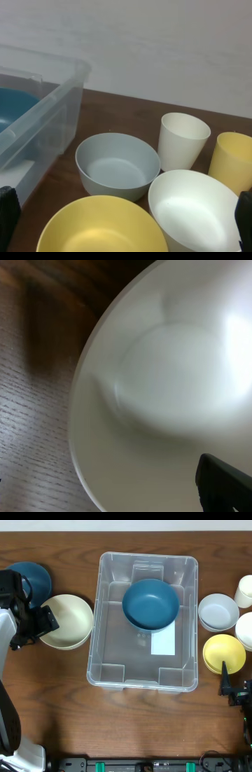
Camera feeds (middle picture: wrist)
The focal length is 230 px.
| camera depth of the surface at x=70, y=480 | 0.183 m |
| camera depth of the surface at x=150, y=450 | 0.185 m |
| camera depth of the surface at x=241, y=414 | 0.196 m |
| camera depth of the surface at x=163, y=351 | 0.176 m |
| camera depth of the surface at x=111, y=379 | 0.170 m |
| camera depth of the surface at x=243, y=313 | 0.164 m |
